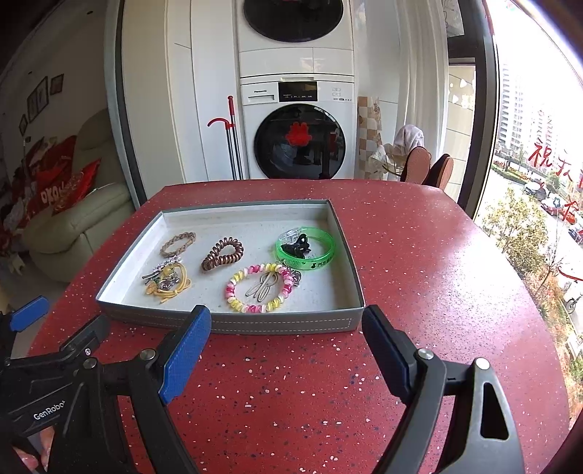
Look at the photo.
Query: So how far away from us is the red table near column 430, row 263 in this picture? Roughly is fine. Answer in a sentence.
Result: The red table near column 430, row 263 sits 0.26 m from the camera.
Query: How far off is the point at column 324, row 381 from whoever took this picture? Roughly is fine. Answer in a sentence.
Result: The distance from the camera to the point at column 324, row 381 comes out to 0.16 m.
Query: Camera-to-grey tray near column 277, row 323 range? Roughly is fine. Answer in a sentence.
Result: The grey tray near column 277, row 323 appears at a camera distance of 0.18 m.
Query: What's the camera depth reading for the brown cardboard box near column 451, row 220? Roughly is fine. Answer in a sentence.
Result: The camera can't see the brown cardboard box from here.
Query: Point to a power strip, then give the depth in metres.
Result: I can't spot any power strip.
Query: Give me the range from the camera to the point at column 351, row 165. Roughly is fine. Answer in a sentence.
Result: The point at column 351, row 165 lies at roughly 1.17 m from the camera.
